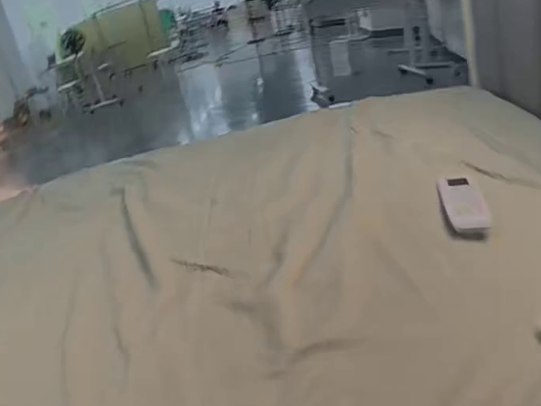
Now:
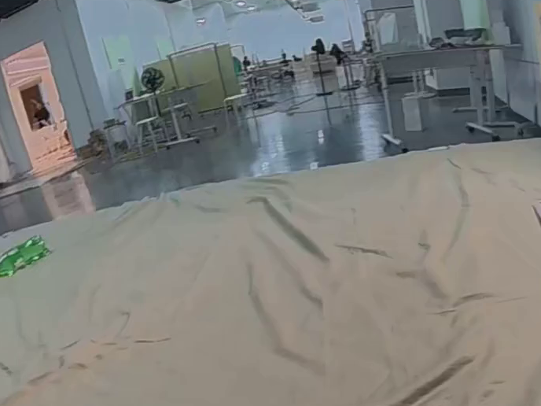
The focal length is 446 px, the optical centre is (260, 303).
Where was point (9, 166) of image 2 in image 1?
out of view
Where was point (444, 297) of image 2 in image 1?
[281, 348]
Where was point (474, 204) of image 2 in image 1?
[360, 186]
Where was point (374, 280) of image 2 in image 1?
[202, 317]
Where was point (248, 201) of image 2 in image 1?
[110, 194]
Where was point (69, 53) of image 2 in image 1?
out of view
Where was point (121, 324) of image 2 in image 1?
out of view
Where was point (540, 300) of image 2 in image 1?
[416, 351]
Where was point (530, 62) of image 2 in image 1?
out of view
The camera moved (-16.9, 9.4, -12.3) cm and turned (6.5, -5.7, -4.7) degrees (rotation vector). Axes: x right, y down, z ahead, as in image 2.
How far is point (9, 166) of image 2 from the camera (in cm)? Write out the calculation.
Same point in image 1: out of view, so can't triangulate
Depth by eye ≈ 692.1 cm
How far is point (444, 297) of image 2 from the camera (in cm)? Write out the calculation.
Same point in image 1: (281, 348)
Lens distortion: too large to triangulate
Depth by eye ≈ 50.8 cm
